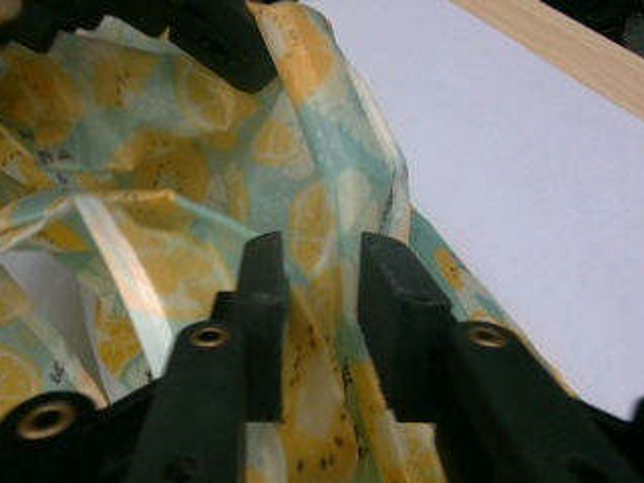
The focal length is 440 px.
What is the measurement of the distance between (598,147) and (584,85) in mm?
64

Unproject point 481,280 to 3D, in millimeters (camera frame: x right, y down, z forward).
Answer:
(86, 21, 247)

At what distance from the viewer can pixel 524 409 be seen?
0.057m

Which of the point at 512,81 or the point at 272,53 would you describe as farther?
the point at 512,81

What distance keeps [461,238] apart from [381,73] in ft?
0.500

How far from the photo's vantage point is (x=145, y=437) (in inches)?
1.92

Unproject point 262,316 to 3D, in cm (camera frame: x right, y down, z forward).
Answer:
(-1.0, 1.3, 7.4)

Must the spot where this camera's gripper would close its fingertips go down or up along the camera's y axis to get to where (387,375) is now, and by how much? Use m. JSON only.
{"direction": "down", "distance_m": 0.018}

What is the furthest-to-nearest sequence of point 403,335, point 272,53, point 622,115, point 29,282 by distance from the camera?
point 622,115, point 29,282, point 272,53, point 403,335

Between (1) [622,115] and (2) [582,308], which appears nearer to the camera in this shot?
(2) [582,308]

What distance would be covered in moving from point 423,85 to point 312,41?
0.773ft

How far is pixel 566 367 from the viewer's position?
0.732 ft

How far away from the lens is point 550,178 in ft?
0.943

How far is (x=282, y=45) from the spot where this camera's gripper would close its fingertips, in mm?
59

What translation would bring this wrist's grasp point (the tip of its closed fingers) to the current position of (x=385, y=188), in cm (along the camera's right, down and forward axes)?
(1.8, -2.1, 0.8)

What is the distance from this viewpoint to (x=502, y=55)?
0.354 meters

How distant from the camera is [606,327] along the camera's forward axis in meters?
0.235

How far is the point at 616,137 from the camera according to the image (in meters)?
0.307

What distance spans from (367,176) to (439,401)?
6.0cm

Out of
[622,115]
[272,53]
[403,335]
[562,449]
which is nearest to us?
[562,449]

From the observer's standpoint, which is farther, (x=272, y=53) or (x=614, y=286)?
(x=614, y=286)

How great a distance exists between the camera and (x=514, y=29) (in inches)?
15.79

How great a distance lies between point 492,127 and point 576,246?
0.099 meters

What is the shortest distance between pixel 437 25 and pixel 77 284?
0.341 meters

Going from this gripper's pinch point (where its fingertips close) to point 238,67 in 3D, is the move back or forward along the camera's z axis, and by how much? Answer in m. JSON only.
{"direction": "forward", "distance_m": 0.023}

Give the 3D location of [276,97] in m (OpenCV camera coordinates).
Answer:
(-0.015, -0.047, 0.141)

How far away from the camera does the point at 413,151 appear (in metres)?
0.296
